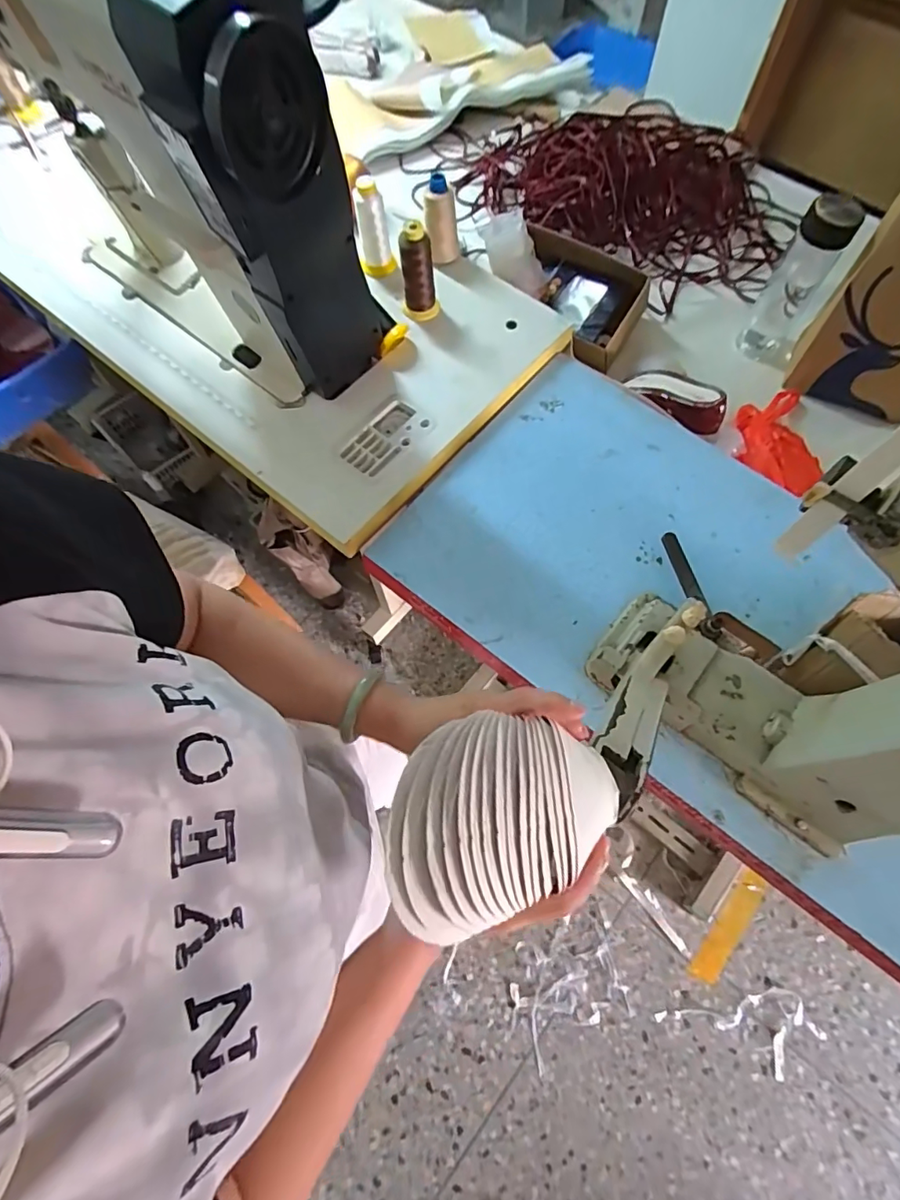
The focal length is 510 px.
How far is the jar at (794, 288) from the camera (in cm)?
85.6
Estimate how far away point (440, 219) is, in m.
0.812
